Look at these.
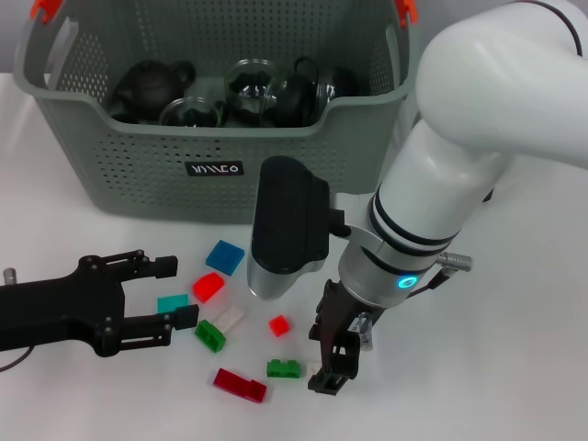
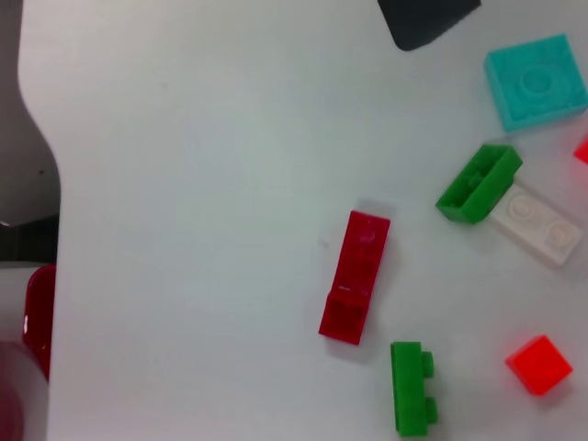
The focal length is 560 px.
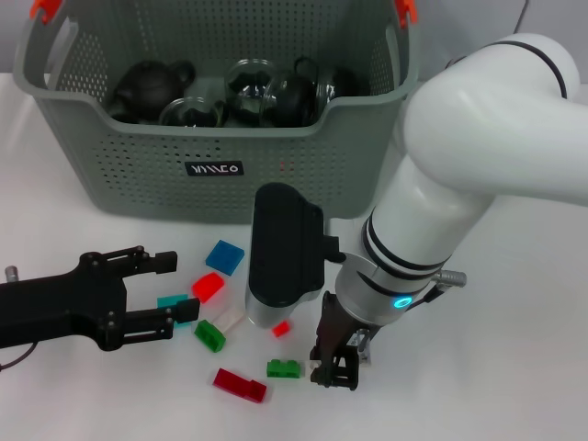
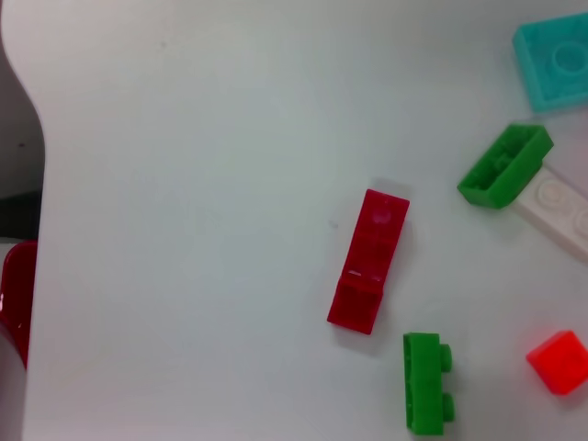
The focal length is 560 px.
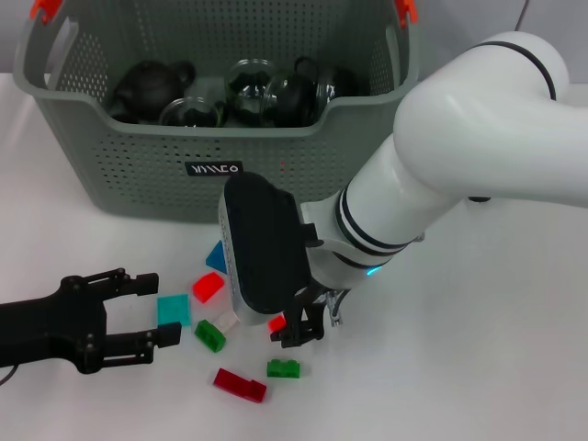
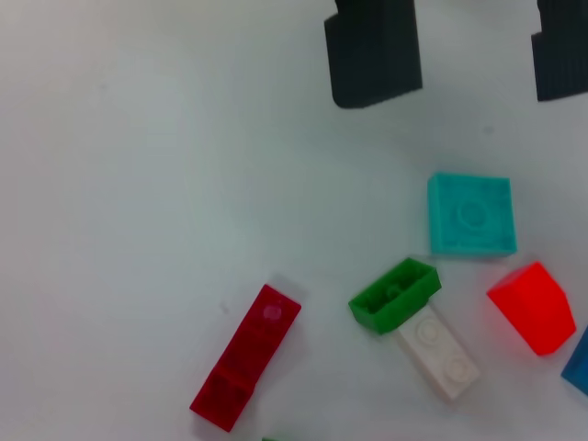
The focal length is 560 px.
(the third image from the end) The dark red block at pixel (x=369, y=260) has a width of 15 mm.
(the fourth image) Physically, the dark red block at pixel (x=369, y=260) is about 49 mm in length.
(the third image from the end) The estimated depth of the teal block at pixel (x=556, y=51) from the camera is 205 mm.
